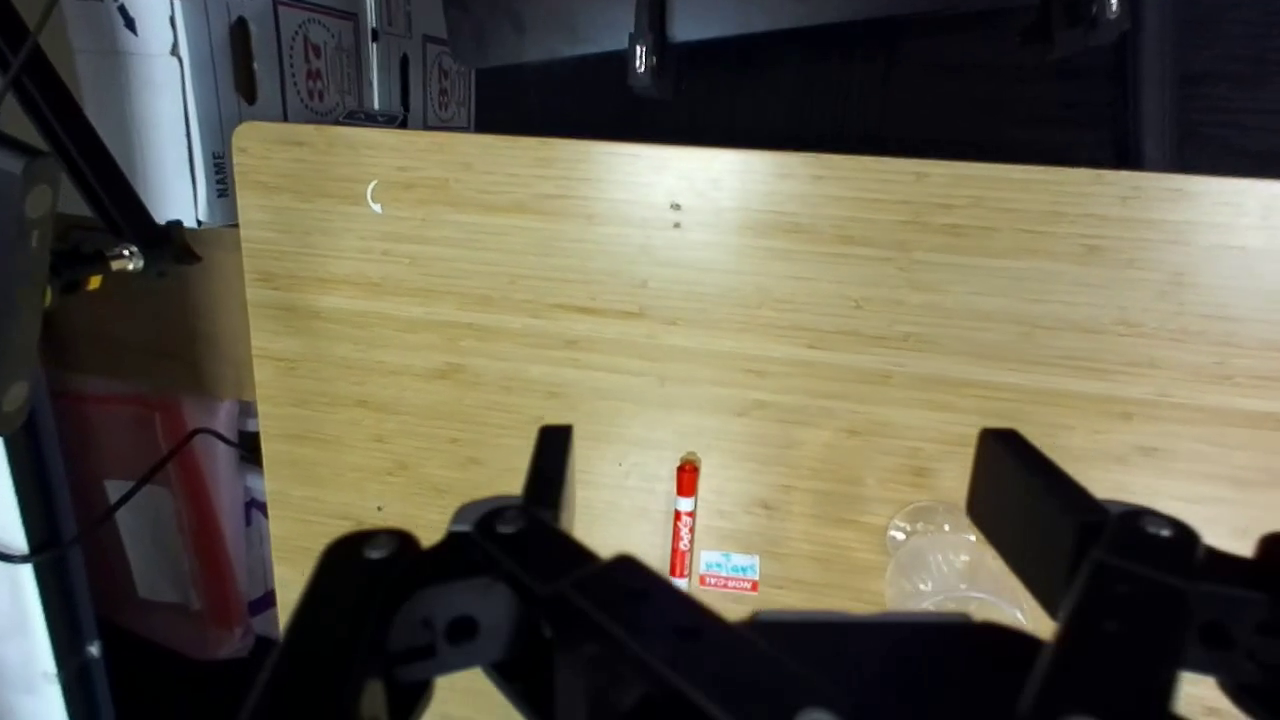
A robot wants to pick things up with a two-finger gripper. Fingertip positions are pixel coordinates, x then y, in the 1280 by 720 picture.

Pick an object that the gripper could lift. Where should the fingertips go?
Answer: [[667, 512], [708, 517]]

